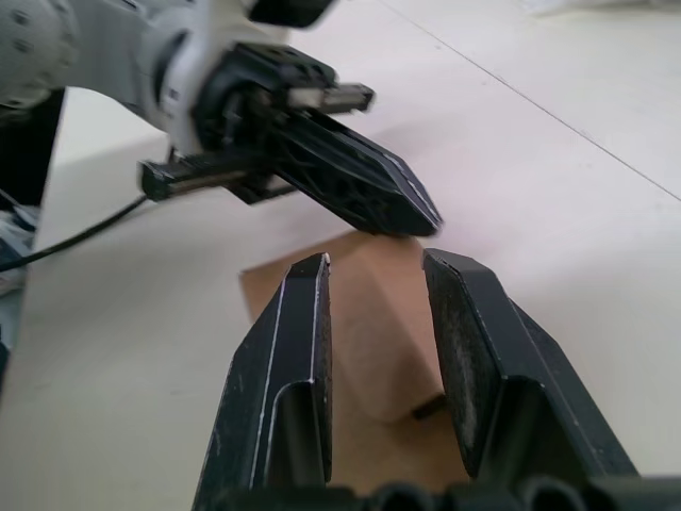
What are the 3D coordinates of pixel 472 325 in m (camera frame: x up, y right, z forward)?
(-0.012, 0.022, 0.068)

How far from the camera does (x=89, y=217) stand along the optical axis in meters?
0.269

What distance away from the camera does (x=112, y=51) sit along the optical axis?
178 mm

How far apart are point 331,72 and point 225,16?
0.151 ft

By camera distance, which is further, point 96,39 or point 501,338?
point 96,39

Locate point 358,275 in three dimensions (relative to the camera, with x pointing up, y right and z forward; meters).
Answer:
(-0.007, 0.005, 0.133)

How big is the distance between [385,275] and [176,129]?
10.2 centimetres

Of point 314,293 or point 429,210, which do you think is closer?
point 314,293

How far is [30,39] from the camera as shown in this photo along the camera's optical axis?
168mm

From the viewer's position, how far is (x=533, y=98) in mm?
308

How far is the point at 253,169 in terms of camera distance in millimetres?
159

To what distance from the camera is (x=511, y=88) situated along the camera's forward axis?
320mm

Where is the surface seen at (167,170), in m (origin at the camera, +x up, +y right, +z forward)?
(0.027, -0.057, 0.137)

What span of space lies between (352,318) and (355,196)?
0.045m

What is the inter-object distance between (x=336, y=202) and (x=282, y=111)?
0.039m

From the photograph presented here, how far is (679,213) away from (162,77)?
0.260 m

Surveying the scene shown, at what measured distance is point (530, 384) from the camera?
0.198 ft

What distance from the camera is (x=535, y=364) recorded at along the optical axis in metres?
0.062

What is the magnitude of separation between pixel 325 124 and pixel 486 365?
0.402ft

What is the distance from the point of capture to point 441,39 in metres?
0.390

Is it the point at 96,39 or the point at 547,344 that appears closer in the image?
the point at 547,344
